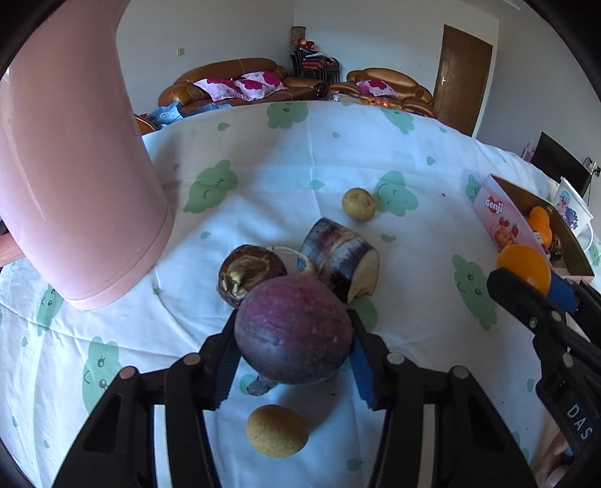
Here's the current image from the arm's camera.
Operator: Tell which is farther away: the point at 152,104 or the purple fruit @ 292,330.
Robot: The point at 152,104.
Operator: Tell which is farther away: the point at 162,288 or the point at 165,347.
Robot: The point at 162,288.
Operator: Tell which is farther away: the point at 153,232 or the point at 375,75.
Robot: The point at 375,75.
Operator: Tell which is farther away: the point at 404,221 or the point at 420,109.
Robot: The point at 420,109.
Operator: I'm wondering how far the point at 153,232 is from the purple fruit @ 292,330.
Robot: Roughly 13.5 centimetres.
Operator: Work out how far the point at 165,347 is from the point at 375,75.
Robot: Roughly 402.9 centimetres.
